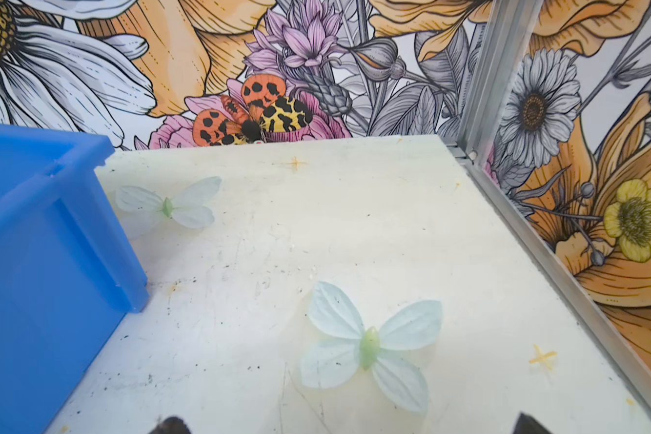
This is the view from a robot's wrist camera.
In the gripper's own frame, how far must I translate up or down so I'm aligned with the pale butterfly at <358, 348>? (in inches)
3.1 inches down
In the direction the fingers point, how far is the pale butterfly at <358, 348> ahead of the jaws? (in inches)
4.4 inches
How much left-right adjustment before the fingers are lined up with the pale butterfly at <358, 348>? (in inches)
0.3 inches right
